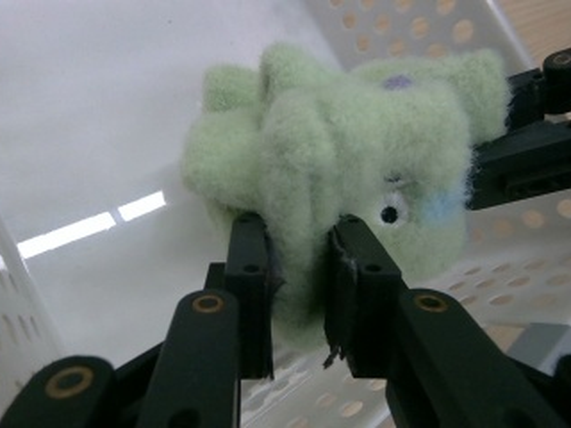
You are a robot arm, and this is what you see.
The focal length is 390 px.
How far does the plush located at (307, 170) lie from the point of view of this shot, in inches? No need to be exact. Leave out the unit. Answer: 3
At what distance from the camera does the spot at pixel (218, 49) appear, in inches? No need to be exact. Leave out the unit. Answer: 8
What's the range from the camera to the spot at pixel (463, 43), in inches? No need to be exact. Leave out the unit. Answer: 7
